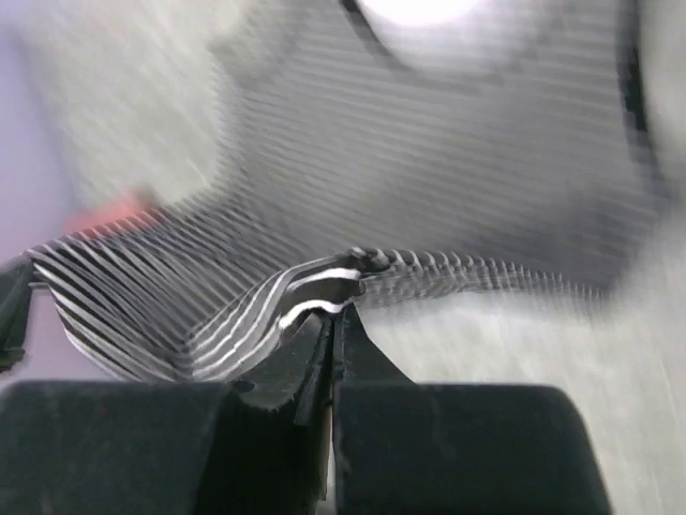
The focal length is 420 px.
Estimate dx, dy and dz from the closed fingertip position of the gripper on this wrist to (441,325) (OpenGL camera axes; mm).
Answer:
(76, -37, -183)

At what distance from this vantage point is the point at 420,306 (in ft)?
1.132

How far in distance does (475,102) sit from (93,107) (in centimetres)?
60.3

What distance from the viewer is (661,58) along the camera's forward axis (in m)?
0.263

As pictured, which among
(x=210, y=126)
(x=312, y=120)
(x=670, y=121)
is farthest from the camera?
(x=210, y=126)

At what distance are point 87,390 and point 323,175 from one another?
1.286 feet

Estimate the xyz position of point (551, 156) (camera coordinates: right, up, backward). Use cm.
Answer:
(14.0, 6.9, -29.2)

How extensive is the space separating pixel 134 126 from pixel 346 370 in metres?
0.638

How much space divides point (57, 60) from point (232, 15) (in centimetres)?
42.2

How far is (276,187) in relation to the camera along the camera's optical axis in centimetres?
45.6

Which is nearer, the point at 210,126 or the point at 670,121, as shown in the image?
the point at 670,121

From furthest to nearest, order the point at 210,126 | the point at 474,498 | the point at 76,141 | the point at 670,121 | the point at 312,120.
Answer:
the point at 76,141
the point at 210,126
the point at 312,120
the point at 670,121
the point at 474,498

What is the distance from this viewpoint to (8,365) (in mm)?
338

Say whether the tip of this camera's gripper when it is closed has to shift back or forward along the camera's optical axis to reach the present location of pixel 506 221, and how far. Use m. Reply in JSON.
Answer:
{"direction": "forward", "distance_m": 0.156}

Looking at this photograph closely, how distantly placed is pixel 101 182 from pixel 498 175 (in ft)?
2.142

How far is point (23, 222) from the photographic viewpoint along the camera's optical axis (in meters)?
0.665

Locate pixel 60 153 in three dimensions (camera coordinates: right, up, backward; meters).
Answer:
(-0.496, 0.172, -0.709)

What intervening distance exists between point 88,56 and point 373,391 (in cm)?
77.8

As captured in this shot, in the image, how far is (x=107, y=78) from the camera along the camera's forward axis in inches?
24.04

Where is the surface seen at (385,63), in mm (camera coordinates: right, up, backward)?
(29, 167, -367)

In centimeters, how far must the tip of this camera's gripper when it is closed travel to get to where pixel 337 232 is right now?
25.8

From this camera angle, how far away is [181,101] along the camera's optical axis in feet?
1.734

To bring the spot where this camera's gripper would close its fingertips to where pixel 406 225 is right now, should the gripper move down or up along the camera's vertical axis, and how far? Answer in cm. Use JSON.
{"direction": "up", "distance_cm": 4.3}

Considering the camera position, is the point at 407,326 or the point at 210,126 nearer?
the point at 407,326

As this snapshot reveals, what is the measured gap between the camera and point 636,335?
11.73 inches

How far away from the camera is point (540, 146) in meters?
0.297

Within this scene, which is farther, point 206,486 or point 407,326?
point 407,326
